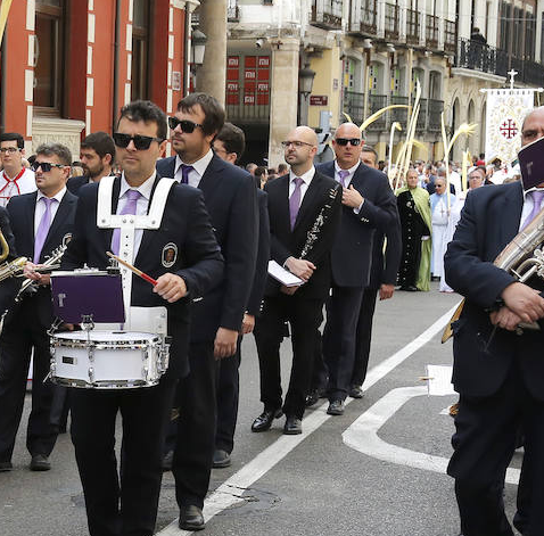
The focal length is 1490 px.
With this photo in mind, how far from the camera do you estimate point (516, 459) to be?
951 centimetres

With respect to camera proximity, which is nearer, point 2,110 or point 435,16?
point 2,110

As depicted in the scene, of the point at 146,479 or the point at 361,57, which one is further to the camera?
the point at 361,57

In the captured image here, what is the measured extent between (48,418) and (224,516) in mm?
1638

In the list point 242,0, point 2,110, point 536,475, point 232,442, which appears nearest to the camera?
point 536,475

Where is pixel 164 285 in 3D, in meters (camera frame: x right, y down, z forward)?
(-0.44, 0.07, 6.17)

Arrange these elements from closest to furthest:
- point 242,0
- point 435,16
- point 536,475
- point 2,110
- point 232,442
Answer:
point 536,475
point 232,442
point 2,110
point 242,0
point 435,16

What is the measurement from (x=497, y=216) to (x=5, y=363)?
376cm

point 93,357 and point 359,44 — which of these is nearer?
point 93,357

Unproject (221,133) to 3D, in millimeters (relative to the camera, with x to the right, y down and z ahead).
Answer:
(-331, -872, 9791)

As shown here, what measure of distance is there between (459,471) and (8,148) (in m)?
7.39

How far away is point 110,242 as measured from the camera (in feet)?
21.0

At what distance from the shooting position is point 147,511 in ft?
20.7

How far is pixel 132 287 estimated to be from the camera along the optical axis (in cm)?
639

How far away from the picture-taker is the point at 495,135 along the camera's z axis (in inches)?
1416

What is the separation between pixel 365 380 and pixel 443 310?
7.35 m

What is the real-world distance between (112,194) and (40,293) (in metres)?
2.36

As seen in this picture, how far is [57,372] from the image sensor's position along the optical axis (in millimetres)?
6110

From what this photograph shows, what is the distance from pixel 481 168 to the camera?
3051 cm

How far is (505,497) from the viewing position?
8.29 metres

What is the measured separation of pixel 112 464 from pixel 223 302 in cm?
123

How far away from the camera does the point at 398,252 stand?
12.2m

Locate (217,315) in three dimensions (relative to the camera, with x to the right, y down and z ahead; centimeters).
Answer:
(-26, 23, 728)
